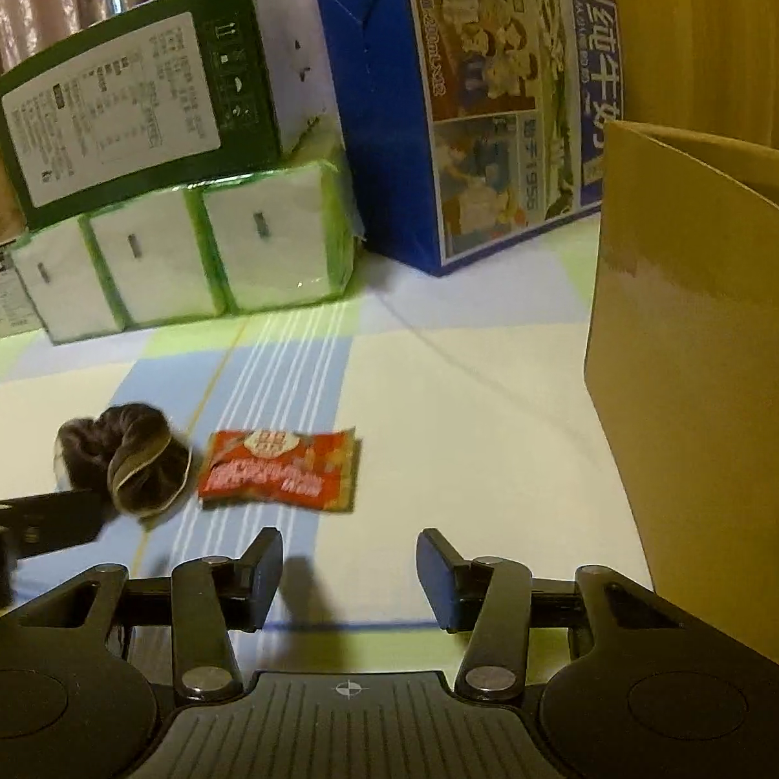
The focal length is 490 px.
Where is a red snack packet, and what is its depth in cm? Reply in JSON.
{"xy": [280, 471], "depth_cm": 19.5}
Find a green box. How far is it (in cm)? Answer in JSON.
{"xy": [136, 112], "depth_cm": 23.0}
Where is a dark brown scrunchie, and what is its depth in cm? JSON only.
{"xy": [127, 458], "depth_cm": 18.7}
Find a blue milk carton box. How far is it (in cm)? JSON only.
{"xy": [472, 119], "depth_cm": 26.6}
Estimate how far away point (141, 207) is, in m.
0.269
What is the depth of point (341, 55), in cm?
26.0
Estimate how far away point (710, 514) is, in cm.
10.2
